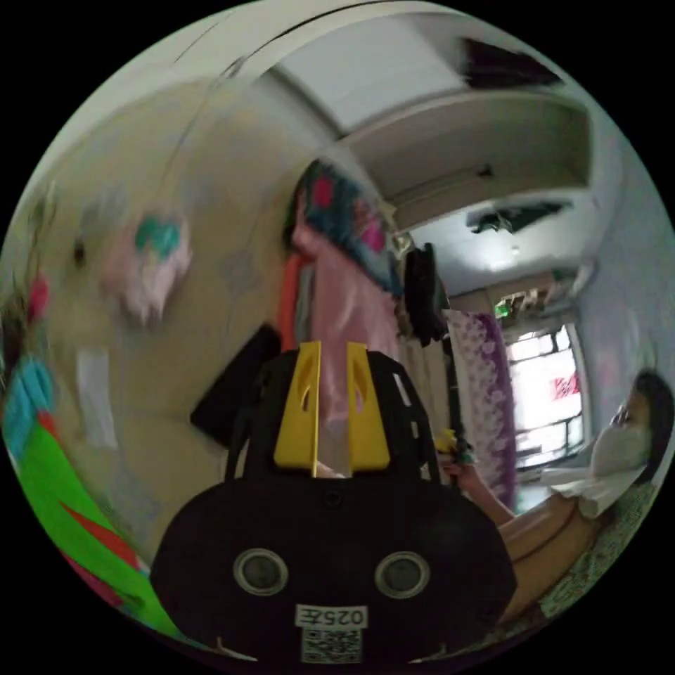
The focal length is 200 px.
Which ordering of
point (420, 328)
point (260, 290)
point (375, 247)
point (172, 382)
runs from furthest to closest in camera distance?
1. point (420, 328)
2. point (375, 247)
3. point (260, 290)
4. point (172, 382)

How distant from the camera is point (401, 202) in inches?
69.65

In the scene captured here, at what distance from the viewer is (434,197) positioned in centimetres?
156.7

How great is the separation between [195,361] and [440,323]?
3.120ft

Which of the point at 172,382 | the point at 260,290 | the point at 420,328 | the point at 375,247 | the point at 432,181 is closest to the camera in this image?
the point at 172,382

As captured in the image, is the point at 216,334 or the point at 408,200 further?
the point at 408,200

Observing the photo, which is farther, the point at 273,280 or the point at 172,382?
the point at 273,280

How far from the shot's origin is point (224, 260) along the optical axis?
0.278 m

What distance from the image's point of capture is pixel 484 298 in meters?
2.514

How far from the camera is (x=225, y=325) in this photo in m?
0.270

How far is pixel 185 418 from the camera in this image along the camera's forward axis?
19.7 cm

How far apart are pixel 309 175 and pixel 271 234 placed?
0.214 m

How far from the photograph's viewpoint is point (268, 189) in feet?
1.221

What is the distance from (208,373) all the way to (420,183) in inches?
94.01

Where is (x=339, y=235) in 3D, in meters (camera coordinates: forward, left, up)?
(0.452, 0.007, 0.269)

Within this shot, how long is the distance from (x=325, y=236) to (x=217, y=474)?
1.664 ft

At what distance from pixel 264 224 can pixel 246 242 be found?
0.075 m

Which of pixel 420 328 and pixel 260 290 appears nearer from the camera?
pixel 260 290

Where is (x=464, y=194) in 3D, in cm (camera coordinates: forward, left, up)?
(136.2, -119.2, 145.0)

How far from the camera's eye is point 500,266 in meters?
2.016

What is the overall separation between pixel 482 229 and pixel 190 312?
2.439 metres

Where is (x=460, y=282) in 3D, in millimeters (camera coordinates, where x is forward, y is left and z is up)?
(2528, -1744, 904)

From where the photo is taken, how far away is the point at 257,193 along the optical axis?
0.346 meters
